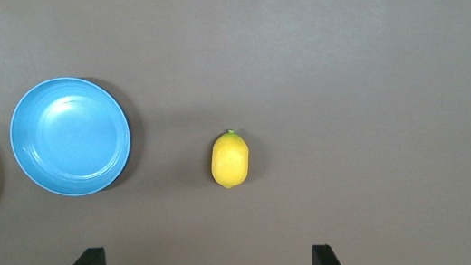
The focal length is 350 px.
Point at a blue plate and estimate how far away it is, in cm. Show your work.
Location: (69, 128)
Edges: (10, 137), (129, 137)
Size in the image = 129 − 10 = 119 px
Actual size ≈ 19.6 cm
Depth = focal length × actual size ÷ size in the image = 350 × 19.6 ÷ 119 = 57.6 cm
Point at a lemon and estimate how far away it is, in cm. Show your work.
Location: (229, 162)
Edges: (228, 187), (231, 130)
Size in the image = √((231 − 228)² + (187 − 130)²) = 57 px
Actual size ≈ 9.0 cm
Depth = focal length × actual size ÷ size in the image = 350 × 9.0 ÷ 57 = 55.3 cm
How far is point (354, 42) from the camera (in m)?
0.563
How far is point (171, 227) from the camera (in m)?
0.619
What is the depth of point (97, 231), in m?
0.623
